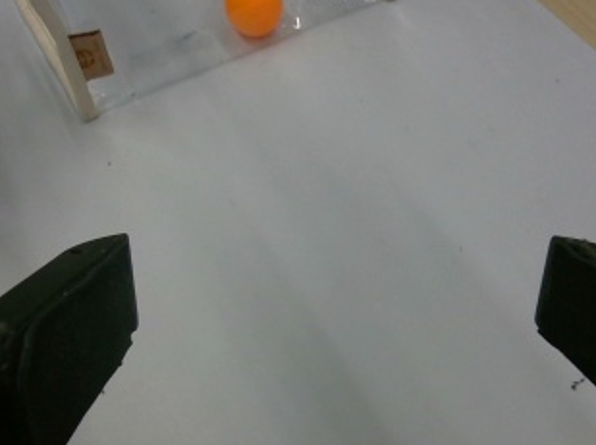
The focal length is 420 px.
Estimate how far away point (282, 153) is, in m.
0.265
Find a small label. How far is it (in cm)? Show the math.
Pixel: (85, 43)
Opposite edges: (84, 34), (99, 76)
Span in pixels = √((99 - 84)² + (76 - 34)²) = 45 px
True span ≈ 2.5 cm
Depth = focal length · true span / span in pixels = 420 · 2.5 / 45 = 23.3 cm
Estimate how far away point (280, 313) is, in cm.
22.4
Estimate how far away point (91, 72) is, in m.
0.242
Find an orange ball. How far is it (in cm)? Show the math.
Pixel: (247, 18)
Opposite edges: (228, 15), (280, 15)
Span in pixels = 280 - 228 = 52 px
True span ≈ 3.6 cm
Depth = focal length · true span / span in pixels = 420 · 3.6 / 52 = 29.1 cm
